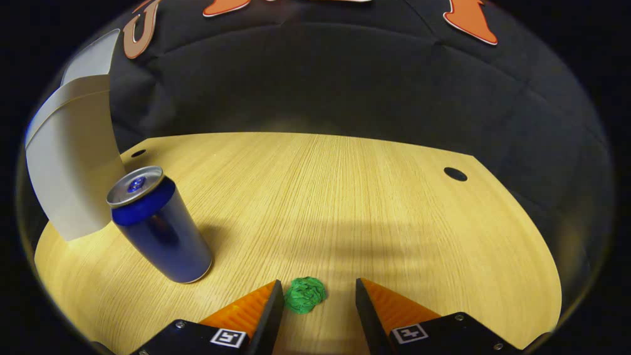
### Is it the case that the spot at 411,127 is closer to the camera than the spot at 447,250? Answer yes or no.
No.

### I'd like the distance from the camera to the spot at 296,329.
The spot at 296,329 sits about 11.4 cm away.

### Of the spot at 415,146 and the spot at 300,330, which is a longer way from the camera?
The spot at 415,146 is the farther one.

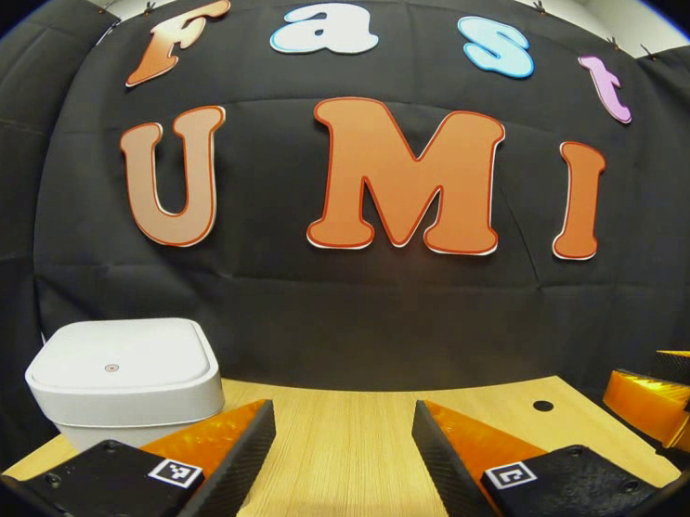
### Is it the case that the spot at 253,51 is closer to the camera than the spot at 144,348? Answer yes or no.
No.

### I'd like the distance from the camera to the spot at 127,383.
The spot at 127,383 sits about 19.7 cm away.

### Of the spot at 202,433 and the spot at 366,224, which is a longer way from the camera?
The spot at 366,224 is the farther one.

